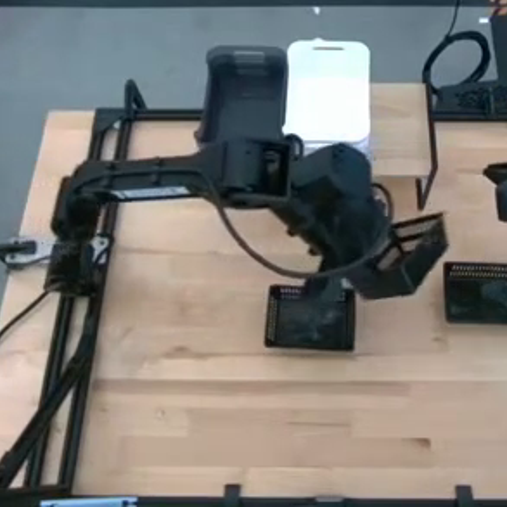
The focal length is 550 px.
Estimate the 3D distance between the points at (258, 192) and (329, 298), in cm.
14.7
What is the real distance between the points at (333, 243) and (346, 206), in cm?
4.7
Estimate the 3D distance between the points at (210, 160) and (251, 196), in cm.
6.4
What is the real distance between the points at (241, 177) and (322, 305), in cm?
18.3
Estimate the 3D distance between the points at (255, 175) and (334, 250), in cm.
15.0
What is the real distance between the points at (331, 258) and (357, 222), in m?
0.066
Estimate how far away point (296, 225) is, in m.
0.659
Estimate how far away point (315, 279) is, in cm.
66.0
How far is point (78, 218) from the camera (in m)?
0.665
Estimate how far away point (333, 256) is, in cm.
68.3
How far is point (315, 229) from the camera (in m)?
0.658
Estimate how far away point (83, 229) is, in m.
0.678
